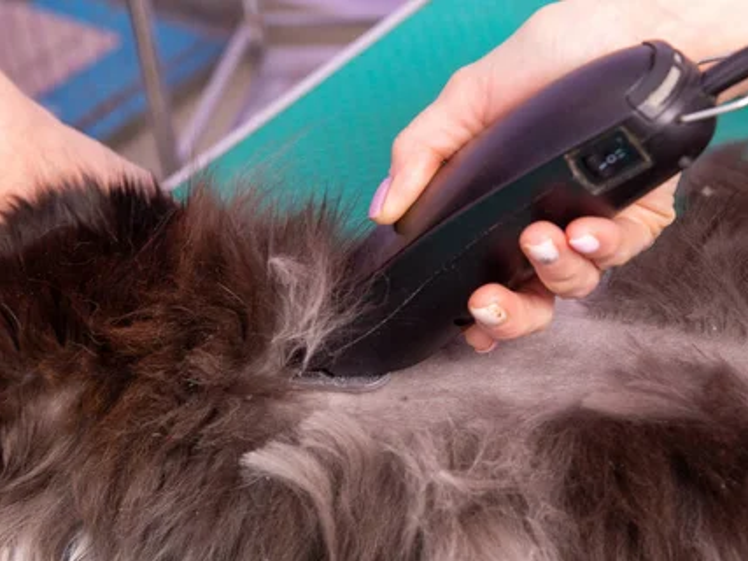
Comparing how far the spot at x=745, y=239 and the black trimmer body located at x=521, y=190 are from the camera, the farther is the spot at x=745, y=239.
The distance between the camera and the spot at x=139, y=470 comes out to 536 mm.
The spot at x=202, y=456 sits 536 mm from the camera.
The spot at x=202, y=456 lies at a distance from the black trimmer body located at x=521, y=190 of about 148 mm.
